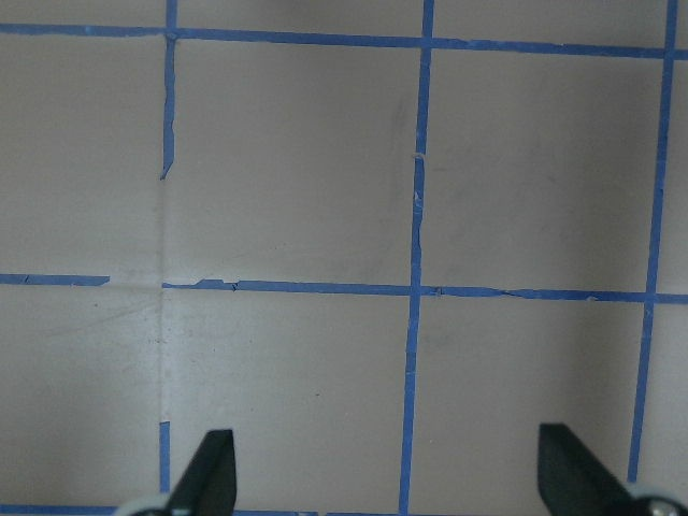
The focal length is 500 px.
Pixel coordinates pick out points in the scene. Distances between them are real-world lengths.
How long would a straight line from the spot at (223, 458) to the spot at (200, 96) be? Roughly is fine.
42 centimeters
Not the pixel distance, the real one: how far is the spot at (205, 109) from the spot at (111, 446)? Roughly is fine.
35 centimeters
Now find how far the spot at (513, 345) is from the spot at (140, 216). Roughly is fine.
39 centimeters
